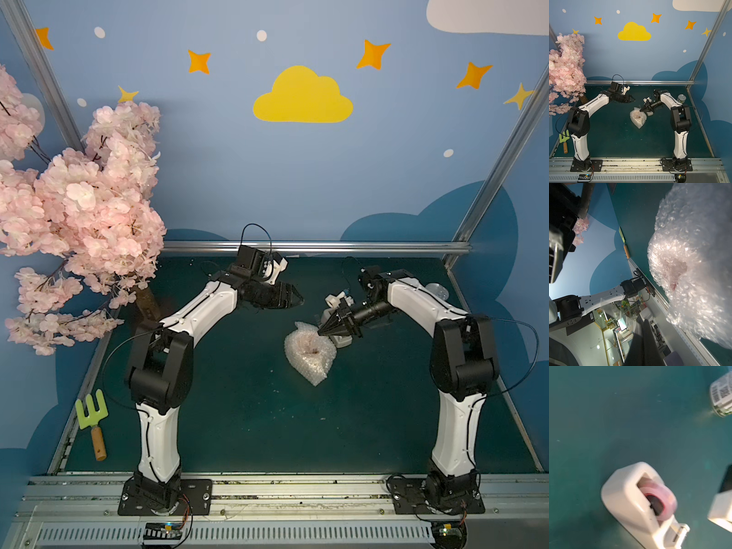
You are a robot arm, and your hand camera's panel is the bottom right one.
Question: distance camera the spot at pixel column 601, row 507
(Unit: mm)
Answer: 246 mm.

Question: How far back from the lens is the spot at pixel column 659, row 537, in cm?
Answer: 24.7 cm.

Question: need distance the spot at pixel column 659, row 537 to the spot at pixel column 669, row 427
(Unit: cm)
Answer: 17.0 cm.

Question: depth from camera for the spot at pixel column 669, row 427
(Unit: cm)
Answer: 35.1 cm.

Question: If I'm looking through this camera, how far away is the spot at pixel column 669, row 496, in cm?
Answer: 24.7 cm.

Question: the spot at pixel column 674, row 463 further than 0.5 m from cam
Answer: No.

